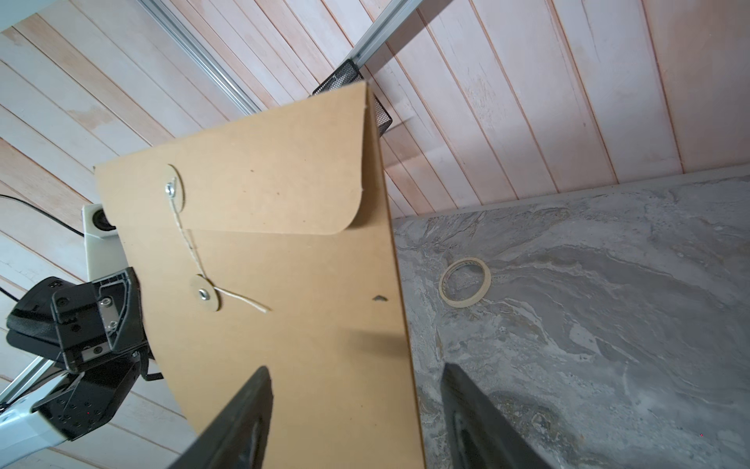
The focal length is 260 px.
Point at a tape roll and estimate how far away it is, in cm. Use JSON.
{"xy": [470, 261], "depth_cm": 48.7}
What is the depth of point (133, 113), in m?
0.699
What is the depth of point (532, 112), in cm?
42.1
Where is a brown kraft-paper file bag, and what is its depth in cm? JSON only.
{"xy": [285, 217], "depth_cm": 10.3}
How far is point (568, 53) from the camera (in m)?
0.346
